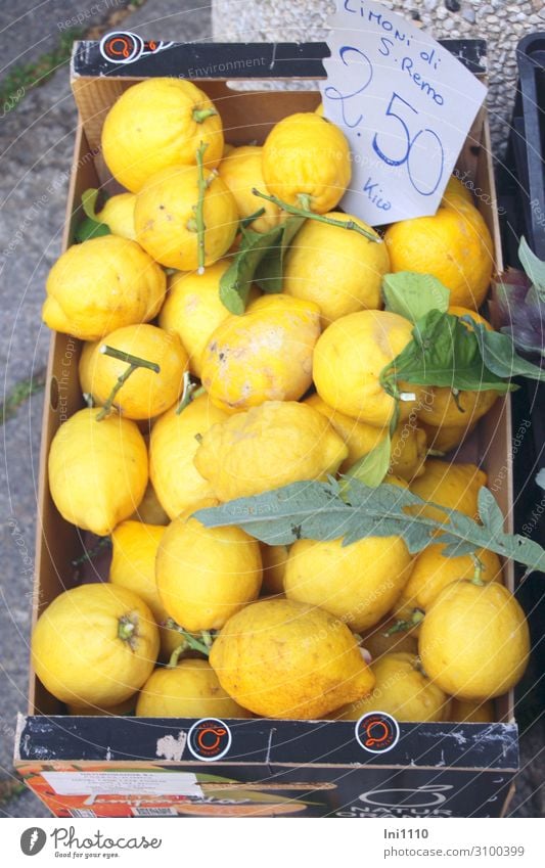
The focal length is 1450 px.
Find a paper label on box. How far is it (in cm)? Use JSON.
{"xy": [124, 782], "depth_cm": 105.2}
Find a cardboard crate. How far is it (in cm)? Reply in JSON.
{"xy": [242, 745], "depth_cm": 99.8}
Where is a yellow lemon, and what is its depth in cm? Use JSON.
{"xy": [289, 659], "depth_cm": 99.3}
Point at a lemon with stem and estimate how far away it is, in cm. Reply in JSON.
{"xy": [160, 130], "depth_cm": 118.7}
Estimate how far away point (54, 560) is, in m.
1.174
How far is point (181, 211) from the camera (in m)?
1.128
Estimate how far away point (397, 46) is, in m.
1.150
